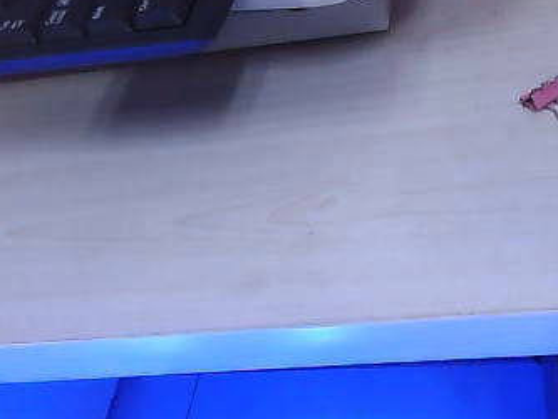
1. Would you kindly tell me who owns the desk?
Sorry, the photo can't show that.
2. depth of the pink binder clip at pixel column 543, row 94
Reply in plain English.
30.6 centimeters, roughly.
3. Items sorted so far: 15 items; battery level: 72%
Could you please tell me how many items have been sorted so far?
15 items
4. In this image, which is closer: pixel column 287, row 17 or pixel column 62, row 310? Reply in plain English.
Pixel column 62, row 310 is in front.
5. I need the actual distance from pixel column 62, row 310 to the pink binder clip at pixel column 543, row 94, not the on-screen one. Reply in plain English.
Roughly 20.8 centimeters.
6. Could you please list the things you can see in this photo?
I can see part of a dark keyboard, a grey object beside it, a small pinkish-red item at the right edge and a pale wood-patterned tabletop.
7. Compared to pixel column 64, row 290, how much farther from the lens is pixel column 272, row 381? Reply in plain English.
I'd say 84.0 centimeters.
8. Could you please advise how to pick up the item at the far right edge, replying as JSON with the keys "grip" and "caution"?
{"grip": "pinch it gently from the sides", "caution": "move the camera right first, as it is only partly in view"}
